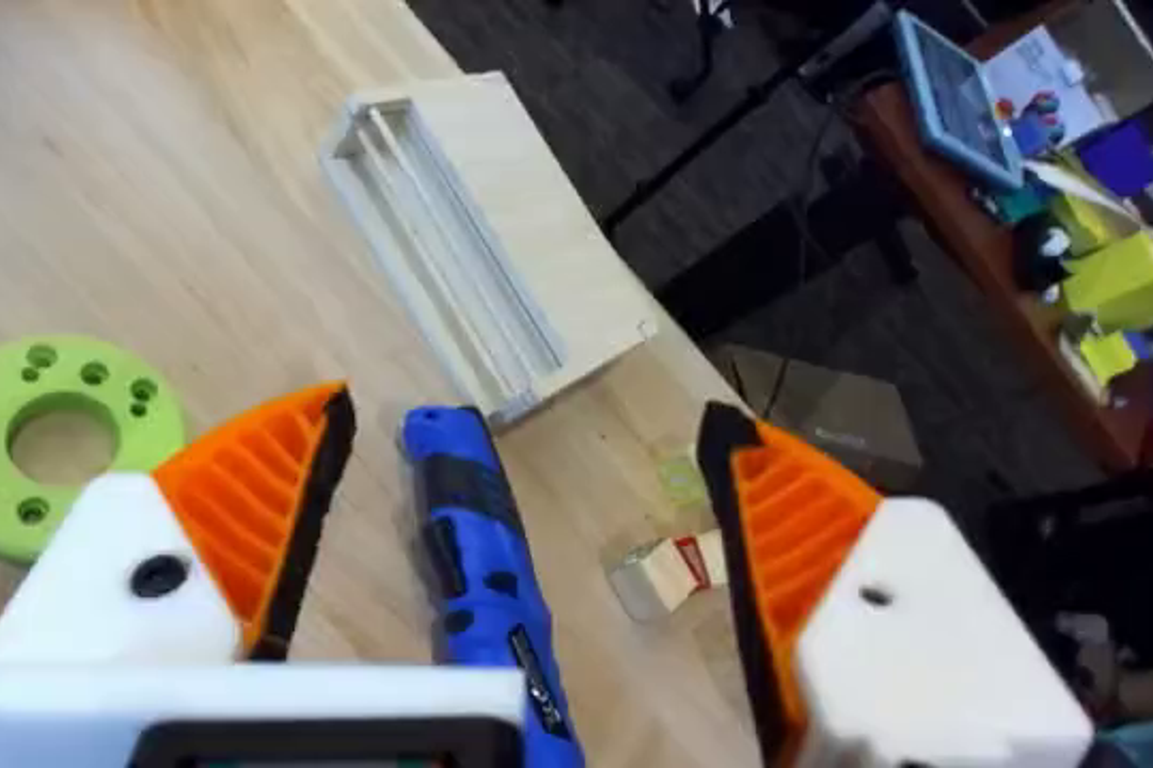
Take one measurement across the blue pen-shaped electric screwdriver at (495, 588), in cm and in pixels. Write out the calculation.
Physical size ≈ 4.1 cm
Edge pixels: (444, 600), (534, 580)
Size in the image = sqrt((534 - 444)^2 + (600 - 580)^2) = 92 px
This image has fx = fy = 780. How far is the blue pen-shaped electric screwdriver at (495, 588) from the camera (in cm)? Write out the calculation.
Depth = focal length * physical size / size in the image = 780 * 4.1 / 92 = 34.8 cm
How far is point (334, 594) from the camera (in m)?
0.345
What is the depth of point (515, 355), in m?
0.406
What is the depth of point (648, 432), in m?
0.487
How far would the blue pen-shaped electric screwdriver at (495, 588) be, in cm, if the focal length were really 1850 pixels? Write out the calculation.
Depth = focal length * physical size / size in the image = 1850 * 4.1 / 92 = 82.4 cm
